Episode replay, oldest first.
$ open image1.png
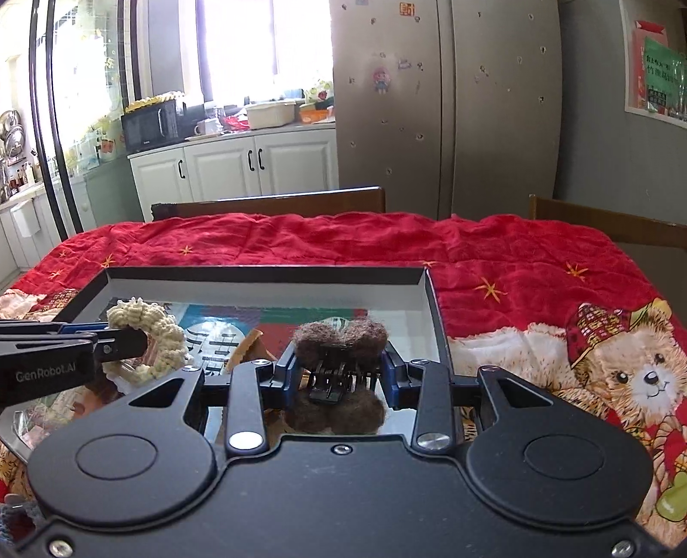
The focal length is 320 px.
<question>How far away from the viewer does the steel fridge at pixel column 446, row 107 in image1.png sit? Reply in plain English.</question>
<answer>Roughly 103.0 centimeters.</answer>
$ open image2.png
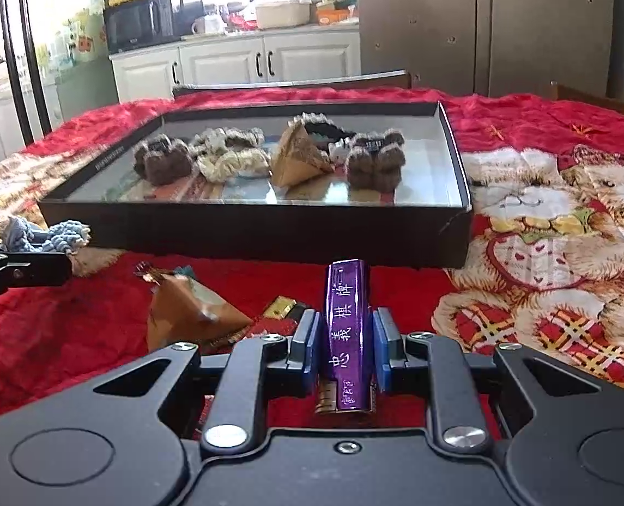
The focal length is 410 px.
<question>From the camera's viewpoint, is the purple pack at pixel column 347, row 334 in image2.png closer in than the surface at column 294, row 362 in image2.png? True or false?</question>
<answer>False</answer>
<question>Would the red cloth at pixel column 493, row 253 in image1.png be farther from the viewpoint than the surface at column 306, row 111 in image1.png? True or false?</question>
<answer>False</answer>
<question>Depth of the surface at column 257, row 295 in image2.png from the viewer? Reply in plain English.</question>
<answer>23.1 centimeters, roughly.</answer>
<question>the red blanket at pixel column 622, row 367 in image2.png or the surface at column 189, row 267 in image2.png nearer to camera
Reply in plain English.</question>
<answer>The red blanket at pixel column 622, row 367 in image2.png.</answer>
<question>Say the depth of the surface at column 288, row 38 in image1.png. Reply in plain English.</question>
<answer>The surface at column 288, row 38 in image1.png sits about 160.8 centimeters away.</answer>
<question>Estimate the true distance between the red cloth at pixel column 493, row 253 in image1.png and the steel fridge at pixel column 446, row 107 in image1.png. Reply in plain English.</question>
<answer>About 94.0 centimeters.</answer>
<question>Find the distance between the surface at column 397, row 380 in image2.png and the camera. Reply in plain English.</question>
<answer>It's roughly 9.3 centimeters from the lens.</answer>
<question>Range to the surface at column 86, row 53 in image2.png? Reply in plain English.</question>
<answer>179.5 centimeters from the camera.</answer>
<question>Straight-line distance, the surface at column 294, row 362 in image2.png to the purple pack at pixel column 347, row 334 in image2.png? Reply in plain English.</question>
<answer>Just about 3.7 centimeters.</answer>
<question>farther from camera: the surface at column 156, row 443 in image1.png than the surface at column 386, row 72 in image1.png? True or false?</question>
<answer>False</answer>
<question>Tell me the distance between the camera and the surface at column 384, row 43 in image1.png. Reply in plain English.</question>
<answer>93.3 centimeters or so.</answer>
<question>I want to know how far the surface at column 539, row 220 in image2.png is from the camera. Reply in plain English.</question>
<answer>Looks like 25.9 centimeters.</answer>
